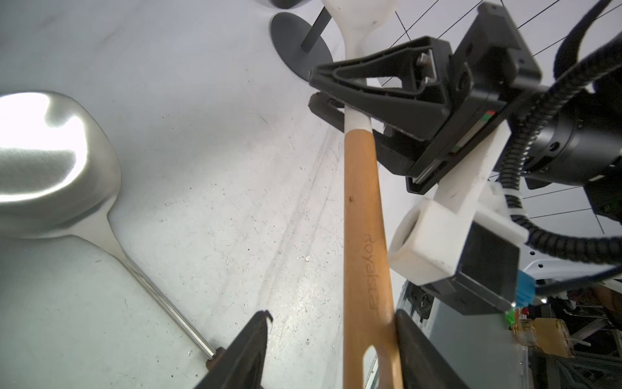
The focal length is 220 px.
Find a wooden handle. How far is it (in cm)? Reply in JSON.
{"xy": [368, 295], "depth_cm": 9.1}
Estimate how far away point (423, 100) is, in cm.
12.5
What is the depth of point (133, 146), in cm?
22.1
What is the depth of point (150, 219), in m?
0.21
